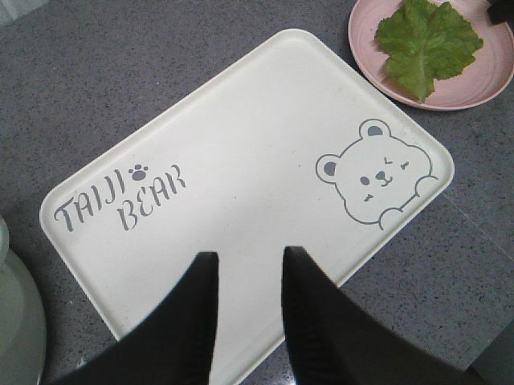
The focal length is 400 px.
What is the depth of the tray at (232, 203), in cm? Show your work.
Physical size ~ 38.1 cm
Endpoints: (107, 323), (363, 79)
Size in pixels = sqrt((363 - 107)**2 + (323 - 79)**2) = 354 px
Distance from the camera = focal length * physical size / size in pixels = 400 * 38.1 / 354 = 43.1 cm
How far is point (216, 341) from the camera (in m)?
0.371
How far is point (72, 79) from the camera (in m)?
0.497
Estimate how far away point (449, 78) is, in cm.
48.5
